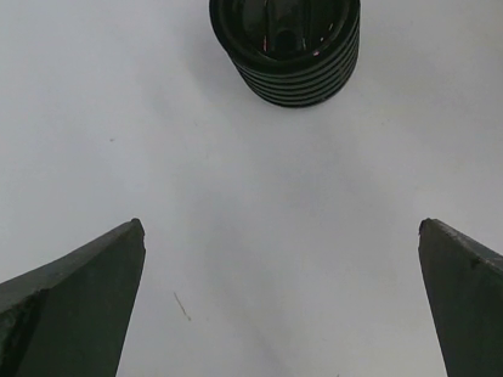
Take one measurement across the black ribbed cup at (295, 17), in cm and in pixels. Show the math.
Actual span: about 9.0 cm
Endpoints: (210, 17), (359, 17)
Apparent span = 359 - 210 = 149 px
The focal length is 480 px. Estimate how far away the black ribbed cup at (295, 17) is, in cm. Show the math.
Depth = focal length * actual span / apparent span = 480 * 9.0 / 149 = 29.0 cm
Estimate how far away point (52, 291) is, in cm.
9.1
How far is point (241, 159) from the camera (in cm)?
36.9
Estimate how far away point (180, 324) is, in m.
0.359
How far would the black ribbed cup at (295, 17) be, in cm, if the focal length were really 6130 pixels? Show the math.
Depth = focal length * actual span / apparent span = 6130 * 9.0 / 149 = 370.3 cm
